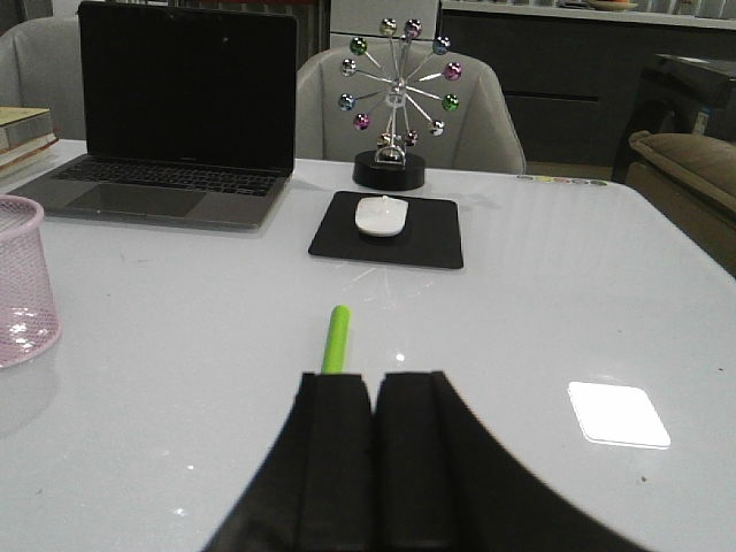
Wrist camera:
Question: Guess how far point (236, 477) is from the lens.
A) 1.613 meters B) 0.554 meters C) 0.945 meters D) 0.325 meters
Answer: D

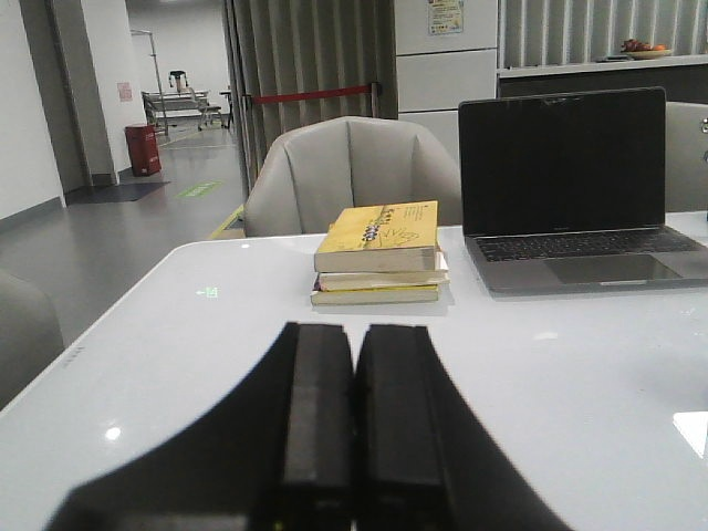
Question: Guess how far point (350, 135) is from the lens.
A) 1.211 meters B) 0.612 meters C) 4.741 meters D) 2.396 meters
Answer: A

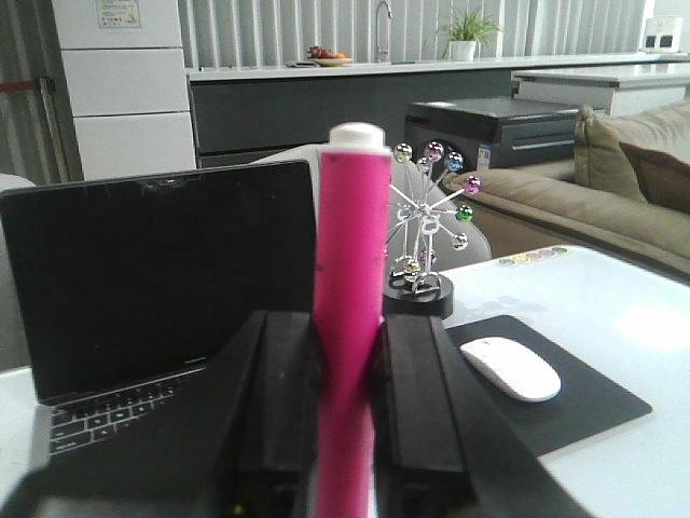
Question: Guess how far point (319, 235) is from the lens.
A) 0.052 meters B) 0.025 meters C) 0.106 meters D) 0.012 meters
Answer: C

